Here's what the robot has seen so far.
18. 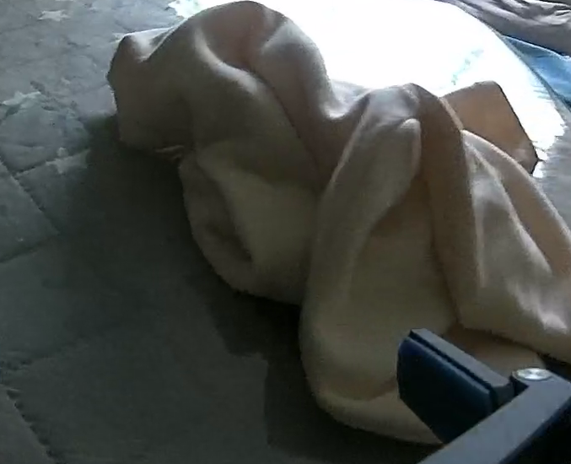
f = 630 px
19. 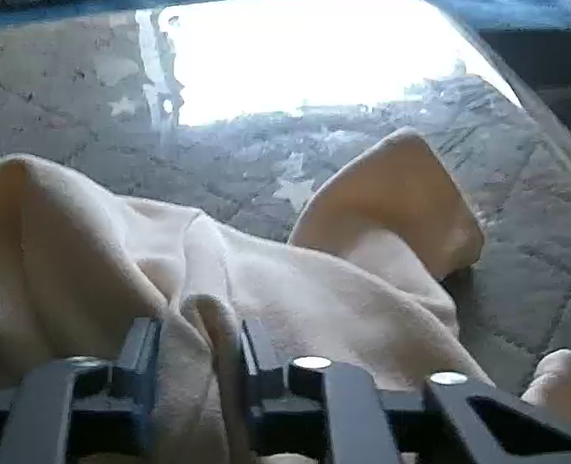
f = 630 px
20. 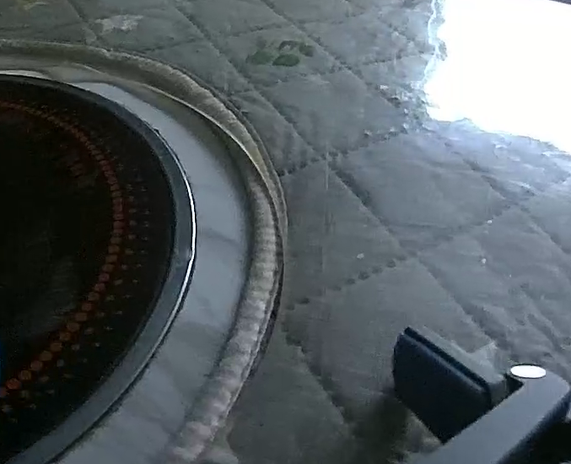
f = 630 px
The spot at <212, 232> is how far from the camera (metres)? The spot at <212, 232> sits about 0.210 m away.
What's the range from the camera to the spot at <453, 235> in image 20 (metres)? Looks like 0.207 m.
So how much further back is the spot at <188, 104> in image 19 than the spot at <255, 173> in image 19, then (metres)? Roughly 0.059 m farther from the camera.
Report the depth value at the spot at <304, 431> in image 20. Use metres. The camera is 0.150 m from the spot at <304, 431> in image 20.
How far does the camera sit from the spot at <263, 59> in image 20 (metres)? About 0.295 m.
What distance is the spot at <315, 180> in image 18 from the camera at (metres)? 0.249 m from the camera.
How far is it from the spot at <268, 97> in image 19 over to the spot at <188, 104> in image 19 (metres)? Roughly 0.052 m in a straight line.
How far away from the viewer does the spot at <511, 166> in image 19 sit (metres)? Close to 0.335 m.
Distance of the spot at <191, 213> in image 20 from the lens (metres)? Close to 0.215 m.
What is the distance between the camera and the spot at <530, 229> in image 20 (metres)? The spot at <530, 229> in image 20 sits about 0.212 m away.
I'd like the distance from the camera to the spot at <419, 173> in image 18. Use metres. 0.231 m.
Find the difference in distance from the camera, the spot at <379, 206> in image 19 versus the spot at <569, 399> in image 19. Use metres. Looks like 0.070 m.
